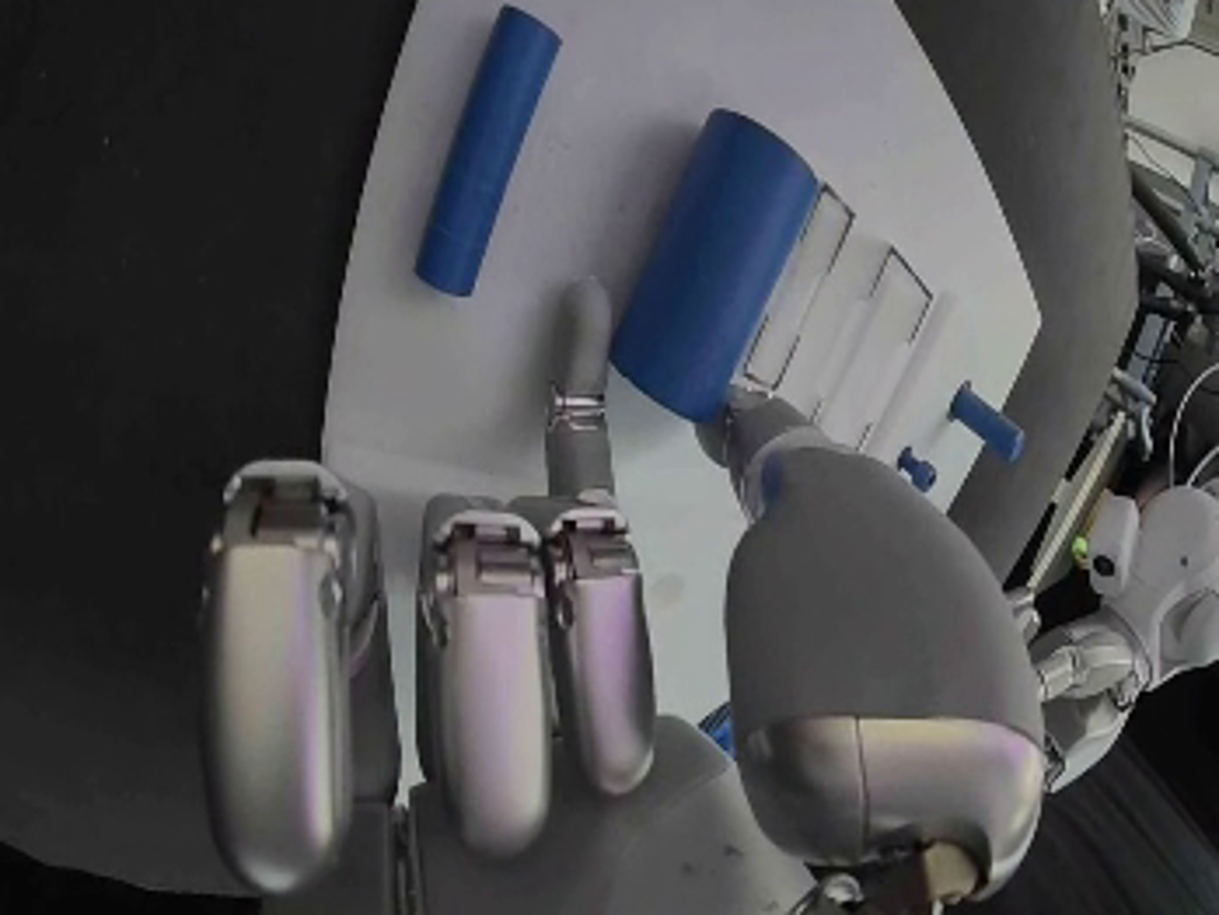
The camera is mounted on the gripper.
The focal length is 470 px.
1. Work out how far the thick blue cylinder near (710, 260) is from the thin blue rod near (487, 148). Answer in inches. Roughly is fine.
It's about 2 inches.
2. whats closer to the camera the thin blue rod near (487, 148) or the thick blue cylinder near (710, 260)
Closer: the thin blue rod
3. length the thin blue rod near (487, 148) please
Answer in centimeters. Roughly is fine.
5 centimeters end to end.
